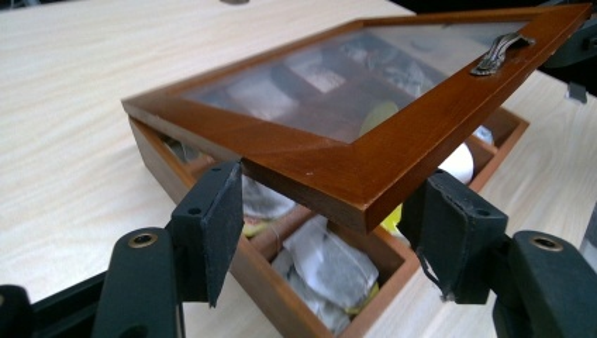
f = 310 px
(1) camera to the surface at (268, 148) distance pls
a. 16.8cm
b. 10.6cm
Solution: b.
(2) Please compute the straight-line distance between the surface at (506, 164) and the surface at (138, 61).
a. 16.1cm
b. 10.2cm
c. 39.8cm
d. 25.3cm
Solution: c.
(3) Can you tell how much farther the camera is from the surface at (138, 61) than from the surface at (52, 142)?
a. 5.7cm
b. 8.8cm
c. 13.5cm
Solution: b.
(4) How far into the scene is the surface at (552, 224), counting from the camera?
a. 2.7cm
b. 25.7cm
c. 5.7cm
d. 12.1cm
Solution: b.
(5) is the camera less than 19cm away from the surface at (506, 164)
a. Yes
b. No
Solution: b.
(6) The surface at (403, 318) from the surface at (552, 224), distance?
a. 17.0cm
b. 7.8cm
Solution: a.
